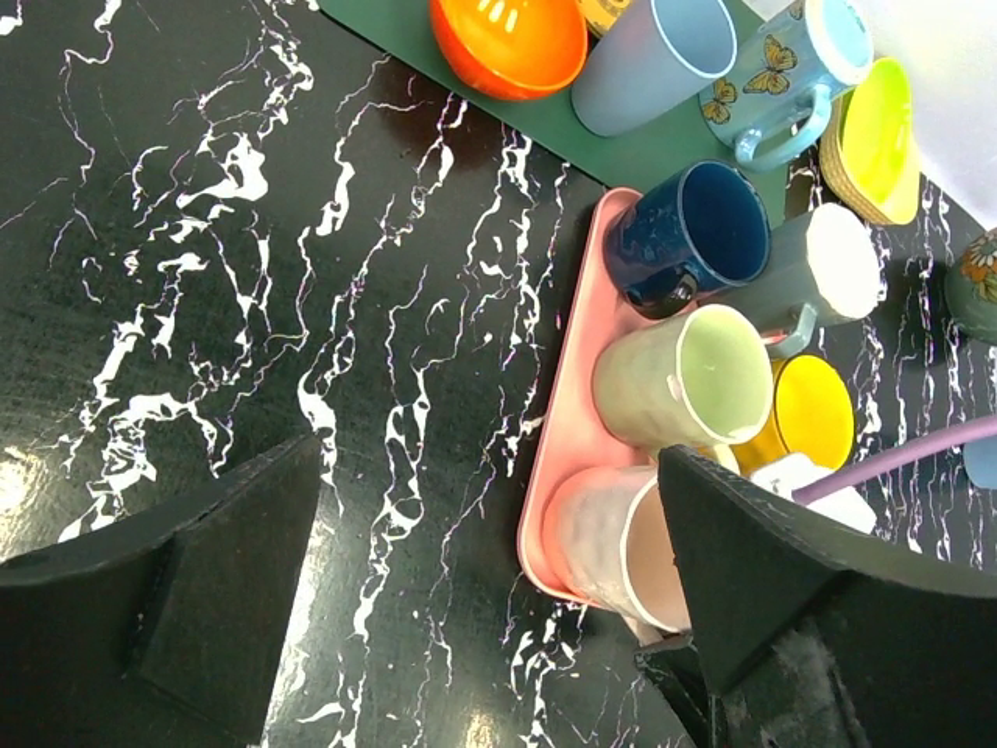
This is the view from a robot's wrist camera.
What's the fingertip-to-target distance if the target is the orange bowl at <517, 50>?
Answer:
36.0 cm
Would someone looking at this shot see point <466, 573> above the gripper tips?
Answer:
no
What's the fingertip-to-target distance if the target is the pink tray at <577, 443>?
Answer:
27.5 cm
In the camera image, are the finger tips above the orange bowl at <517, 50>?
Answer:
no
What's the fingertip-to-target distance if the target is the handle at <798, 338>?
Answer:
32.5 cm
